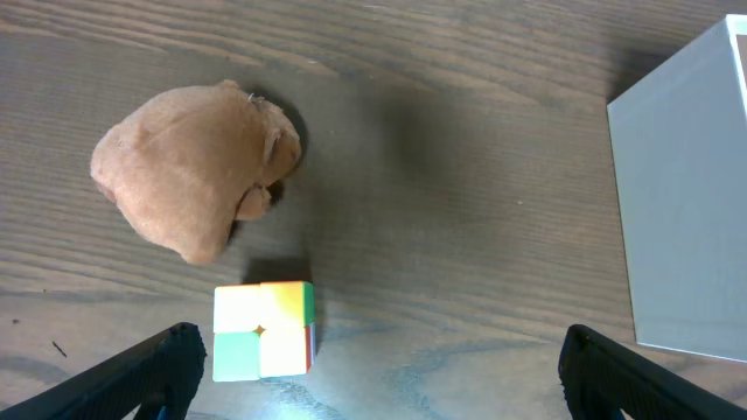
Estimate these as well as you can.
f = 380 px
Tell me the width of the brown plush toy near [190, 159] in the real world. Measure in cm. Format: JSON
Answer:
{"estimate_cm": 10.0}
